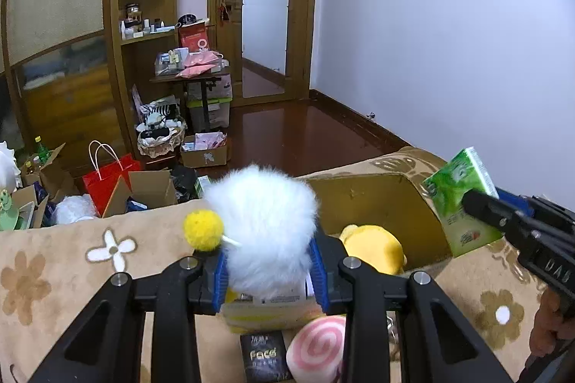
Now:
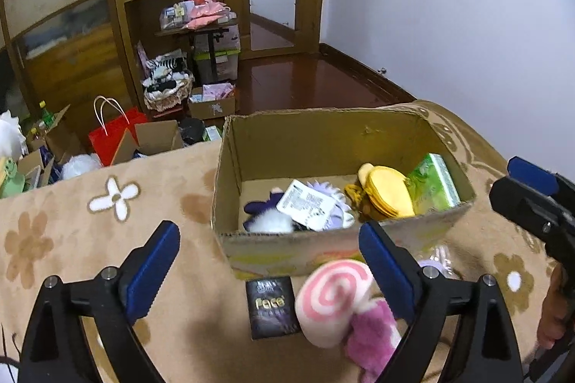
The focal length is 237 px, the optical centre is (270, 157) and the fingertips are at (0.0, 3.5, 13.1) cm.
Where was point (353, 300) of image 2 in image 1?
[338, 350]
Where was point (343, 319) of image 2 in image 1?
[330, 367]
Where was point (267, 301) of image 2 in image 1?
[260, 353]
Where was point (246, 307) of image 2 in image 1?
[241, 358]
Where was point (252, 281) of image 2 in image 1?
[246, 335]
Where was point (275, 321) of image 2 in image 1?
[268, 370]
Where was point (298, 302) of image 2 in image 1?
[288, 353]
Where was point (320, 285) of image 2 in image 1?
[309, 338]
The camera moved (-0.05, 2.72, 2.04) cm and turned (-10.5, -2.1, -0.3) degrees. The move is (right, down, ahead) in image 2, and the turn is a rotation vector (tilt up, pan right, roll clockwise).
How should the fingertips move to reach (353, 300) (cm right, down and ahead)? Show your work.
Same point in image 1: (338, 350)
Lens distortion: too large to triangulate
Depth ≈ 15.9 cm
Right of the camera ≈ 6.8 cm
Down from the camera ≈ 11.6 cm
From the fingertips = (right, down, depth) − fingertips = (6.8, 11.6, 15.9) − (0.0, 3.5, 13.1) = (6.8, 8.1, 2.8) cm
Would closing now pinch that exact spot? no
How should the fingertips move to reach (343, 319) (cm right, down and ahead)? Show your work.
Same point in image 1: (330, 367)
Lens distortion: too large to triangulate
Depth ≈ 15.0 cm
Right of the camera ≈ 5.9 cm
Down from the camera ≈ 13.0 cm
From the fingertips = (right, down, depth) − fingertips = (5.9, 13.0, 15.0) − (0.0, 3.5, 13.1) = (5.9, 9.5, 1.9) cm
Would closing now pinch that exact spot? no
